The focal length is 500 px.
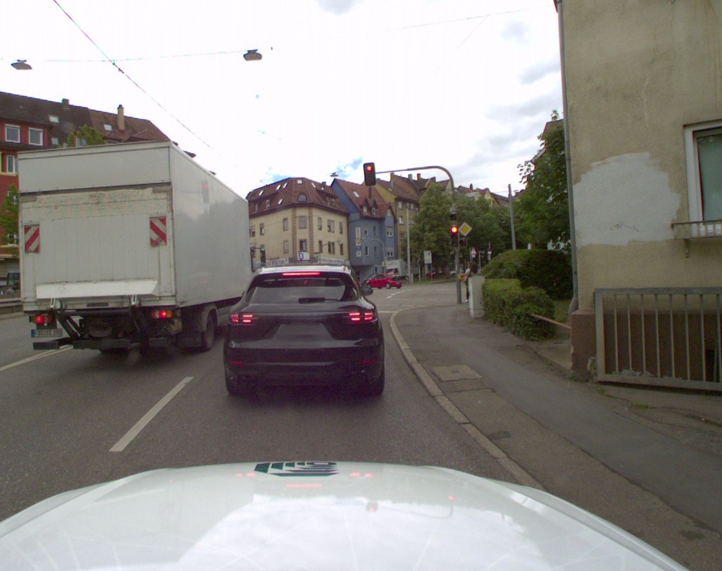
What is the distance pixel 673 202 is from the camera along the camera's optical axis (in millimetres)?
6414

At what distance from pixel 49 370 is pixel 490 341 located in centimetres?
758

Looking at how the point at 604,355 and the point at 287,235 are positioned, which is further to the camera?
the point at 287,235

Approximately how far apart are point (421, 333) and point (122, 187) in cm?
670

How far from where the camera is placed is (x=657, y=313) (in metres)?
6.40

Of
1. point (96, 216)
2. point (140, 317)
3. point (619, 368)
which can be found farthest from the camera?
point (140, 317)

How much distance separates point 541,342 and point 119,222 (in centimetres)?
694

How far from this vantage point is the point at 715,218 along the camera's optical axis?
6083 mm

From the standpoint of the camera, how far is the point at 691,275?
20.8ft

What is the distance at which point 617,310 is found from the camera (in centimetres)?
659

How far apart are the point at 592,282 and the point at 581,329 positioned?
1.96 feet

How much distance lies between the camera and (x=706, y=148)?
6475 millimetres

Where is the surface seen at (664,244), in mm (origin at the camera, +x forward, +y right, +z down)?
(6441, 3450, -484)

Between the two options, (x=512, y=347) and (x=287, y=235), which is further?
(x=287, y=235)

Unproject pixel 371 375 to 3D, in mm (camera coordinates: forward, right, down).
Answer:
(5718, 52, 985)

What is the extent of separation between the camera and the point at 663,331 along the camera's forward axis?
635 centimetres

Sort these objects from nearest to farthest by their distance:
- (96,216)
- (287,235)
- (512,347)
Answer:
(96,216) → (512,347) → (287,235)

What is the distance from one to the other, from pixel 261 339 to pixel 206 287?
3.62 metres

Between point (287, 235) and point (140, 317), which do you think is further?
point (287, 235)

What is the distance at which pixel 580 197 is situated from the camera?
268 inches

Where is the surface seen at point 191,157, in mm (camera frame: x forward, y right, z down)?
(8279, -3005, -2187)

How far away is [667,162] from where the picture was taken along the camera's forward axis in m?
6.42

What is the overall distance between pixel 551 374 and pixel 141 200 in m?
6.14
